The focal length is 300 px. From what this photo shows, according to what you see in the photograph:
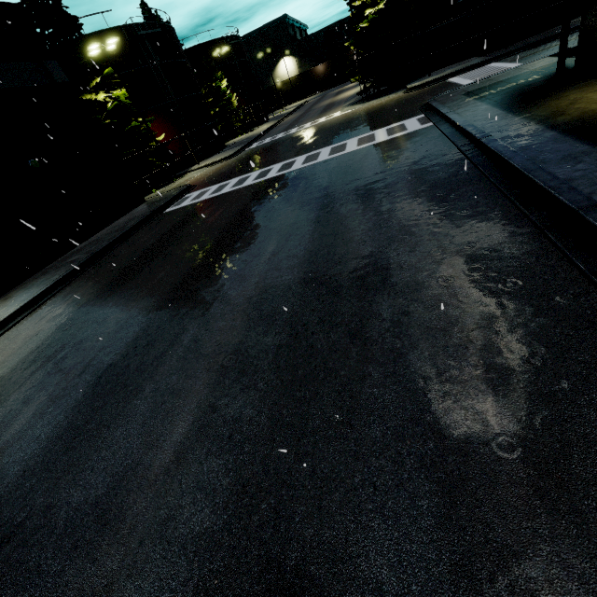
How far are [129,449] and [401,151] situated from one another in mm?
11754

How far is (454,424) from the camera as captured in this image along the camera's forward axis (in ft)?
9.64

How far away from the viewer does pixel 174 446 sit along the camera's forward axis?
12.7ft

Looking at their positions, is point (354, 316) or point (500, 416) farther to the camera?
point (354, 316)

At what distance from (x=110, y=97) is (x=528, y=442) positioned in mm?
34795

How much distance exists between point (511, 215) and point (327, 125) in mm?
21192

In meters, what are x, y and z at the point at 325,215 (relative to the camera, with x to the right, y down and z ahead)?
(0.76, -2.38, 8.49)

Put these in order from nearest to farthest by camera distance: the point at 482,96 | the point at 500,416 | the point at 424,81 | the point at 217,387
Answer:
the point at 500,416 < the point at 217,387 < the point at 482,96 < the point at 424,81

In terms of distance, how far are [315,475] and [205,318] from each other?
4042 mm

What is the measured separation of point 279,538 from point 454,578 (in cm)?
141

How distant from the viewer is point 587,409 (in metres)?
2.66

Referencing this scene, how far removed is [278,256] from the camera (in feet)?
24.2

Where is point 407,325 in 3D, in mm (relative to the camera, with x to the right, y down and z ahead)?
(1520, 372, 4176)

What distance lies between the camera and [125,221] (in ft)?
58.0

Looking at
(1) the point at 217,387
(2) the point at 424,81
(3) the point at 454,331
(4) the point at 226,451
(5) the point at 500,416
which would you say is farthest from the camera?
(2) the point at 424,81

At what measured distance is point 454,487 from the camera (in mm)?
2545

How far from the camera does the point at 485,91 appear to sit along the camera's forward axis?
1271 cm

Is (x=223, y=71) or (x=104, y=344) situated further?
(x=223, y=71)

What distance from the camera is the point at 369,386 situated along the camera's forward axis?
360 cm

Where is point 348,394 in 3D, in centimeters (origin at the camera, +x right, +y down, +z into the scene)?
(60, 116, 362)

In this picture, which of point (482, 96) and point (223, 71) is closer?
point (482, 96)

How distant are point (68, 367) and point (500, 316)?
812 centimetres

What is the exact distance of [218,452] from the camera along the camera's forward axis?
11.7ft
